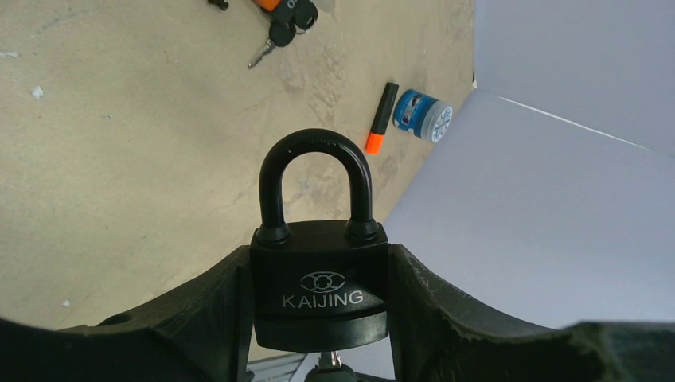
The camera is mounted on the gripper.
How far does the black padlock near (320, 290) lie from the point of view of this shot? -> It's 12.1 cm away.
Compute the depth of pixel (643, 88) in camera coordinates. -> Somewhere near 56.0 cm.
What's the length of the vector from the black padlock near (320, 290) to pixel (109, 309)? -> Close to 27.0 cm.
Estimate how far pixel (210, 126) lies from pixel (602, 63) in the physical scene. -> The distance is about 62.9 cm.
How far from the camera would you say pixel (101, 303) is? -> 28.6 cm, roughly.
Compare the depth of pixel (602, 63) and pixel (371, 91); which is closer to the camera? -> Closer: pixel (371, 91)
